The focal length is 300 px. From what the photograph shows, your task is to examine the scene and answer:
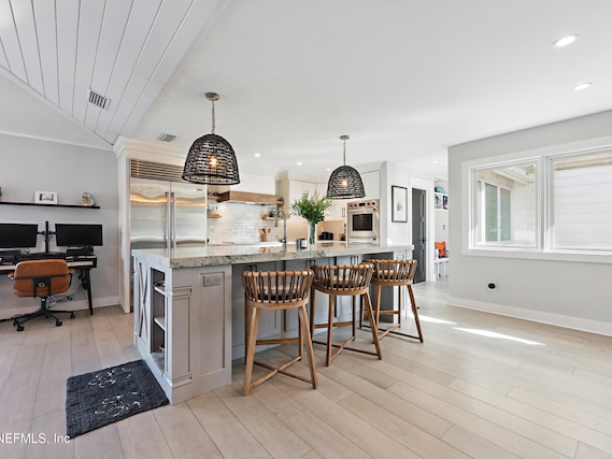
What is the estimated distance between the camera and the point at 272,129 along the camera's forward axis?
404cm

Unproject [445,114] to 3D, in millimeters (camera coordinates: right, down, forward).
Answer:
(1629, -1346, 3565)

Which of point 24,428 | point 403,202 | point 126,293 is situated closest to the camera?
point 24,428

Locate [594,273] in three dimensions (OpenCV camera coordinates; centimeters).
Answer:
(334, 51, 360)

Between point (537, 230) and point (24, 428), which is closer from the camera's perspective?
point (24, 428)

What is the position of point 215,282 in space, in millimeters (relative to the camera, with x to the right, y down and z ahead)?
(-660, 383, 2166)

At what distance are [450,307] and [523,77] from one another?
3151mm

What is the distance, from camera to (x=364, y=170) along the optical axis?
632 cm

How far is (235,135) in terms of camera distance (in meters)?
4.28

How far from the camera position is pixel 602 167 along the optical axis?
12.0 ft

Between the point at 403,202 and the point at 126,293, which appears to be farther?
the point at 403,202

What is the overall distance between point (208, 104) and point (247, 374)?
8.79 feet

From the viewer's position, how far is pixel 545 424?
185 centimetres

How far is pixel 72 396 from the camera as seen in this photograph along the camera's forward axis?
2041 mm

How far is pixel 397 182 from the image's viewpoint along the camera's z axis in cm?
614

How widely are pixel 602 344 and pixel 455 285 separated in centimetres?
176

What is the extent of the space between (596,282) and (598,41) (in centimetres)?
269

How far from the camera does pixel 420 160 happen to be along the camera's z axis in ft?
19.1

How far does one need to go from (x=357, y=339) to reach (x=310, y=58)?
269 centimetres

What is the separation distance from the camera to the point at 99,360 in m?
2.62

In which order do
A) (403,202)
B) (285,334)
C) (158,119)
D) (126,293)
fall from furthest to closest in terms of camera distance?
1. (403,202)
2. (126,293)
3. (158,119)
4. (285,334)

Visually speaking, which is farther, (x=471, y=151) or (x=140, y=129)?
(x=471, y=151)

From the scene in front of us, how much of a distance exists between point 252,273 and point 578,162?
427cm
